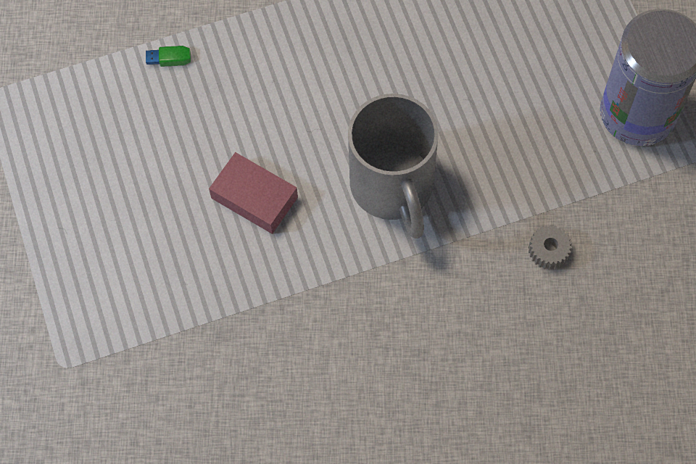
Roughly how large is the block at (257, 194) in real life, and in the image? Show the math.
True size: about 6.5 cm
Edges: (220, 173), (287, 212)
Size in pixels = sqrt((287 - 220)^2 + (212 - 173)^2) = 78 px
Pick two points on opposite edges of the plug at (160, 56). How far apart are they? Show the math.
True size: about 4.0 cm
Edges: (145, 57), (190, 55)
Size in pixels = sqrt((190 - 145)^2 + (57 - 55)^2) = 45 px
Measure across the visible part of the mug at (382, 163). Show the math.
True size: about 6.9 cm
Edges: (348, 160), (434, 168)
Size in pixels = sqrt((434 - 348)^2 + (168 - 160)^2) = 86 px
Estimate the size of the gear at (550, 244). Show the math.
True size: about 3.8 cm
Edges: (544, 268), (556, 225)
Size in pixels = sqrt((556 - 544)^2 + (268 - 225)^2) = 45 px
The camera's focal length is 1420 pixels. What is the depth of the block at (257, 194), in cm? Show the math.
Depth = focal length * true size / size in pixels = 1420 * 6.5 / 78 = 118.3 cm
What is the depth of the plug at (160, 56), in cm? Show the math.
Depth = focal length * true size / size in pixels = 1420 * 4.0 / 45 = 126.2 cm
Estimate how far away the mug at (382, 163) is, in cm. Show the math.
Depth = focal length * true size / size in pixels = 1420 * 6.9 / 86 = 113.9 cm
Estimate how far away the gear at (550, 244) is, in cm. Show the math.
Depth = focal length * true size / size in pixels = 1420 * 3.8 / 45 = 119.9 cm
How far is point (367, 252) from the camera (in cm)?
117.5
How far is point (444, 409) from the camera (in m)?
1.124
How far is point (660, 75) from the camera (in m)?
1.096
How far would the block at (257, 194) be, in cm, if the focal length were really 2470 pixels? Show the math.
Depth = focal length * true size / size in pixels = 2470 * 6.5 / 78 = 205.8 cm
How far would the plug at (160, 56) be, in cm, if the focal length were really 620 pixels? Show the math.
Depth = focal length * true size / size in pixels = 620 * 4.0 / 45 = 55.1 cm
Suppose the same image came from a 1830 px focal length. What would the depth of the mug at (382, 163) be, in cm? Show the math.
Depth = focal length * true size / size in pixels = 1830 * 6.9 / 86 = 146.8 cm
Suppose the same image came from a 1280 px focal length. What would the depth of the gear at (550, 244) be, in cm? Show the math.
Depth = focal length * true size / size in pixels = 1280 * 3.8 / 45 = 108.1 cm
